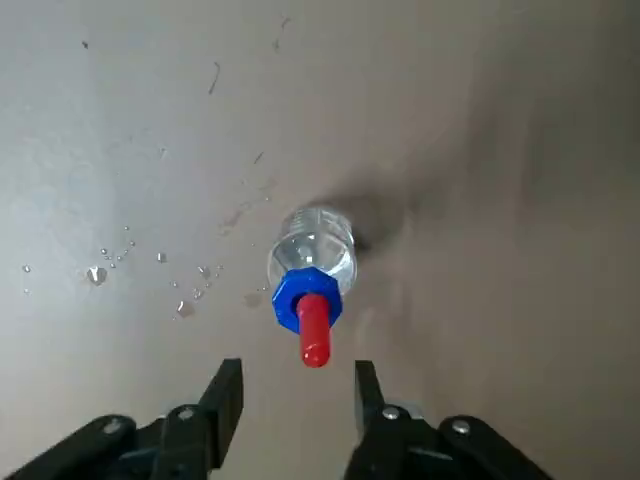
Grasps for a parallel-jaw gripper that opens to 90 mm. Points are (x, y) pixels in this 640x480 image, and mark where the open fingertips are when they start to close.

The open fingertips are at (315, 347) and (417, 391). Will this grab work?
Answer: No

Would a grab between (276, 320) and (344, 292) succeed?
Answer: Yes

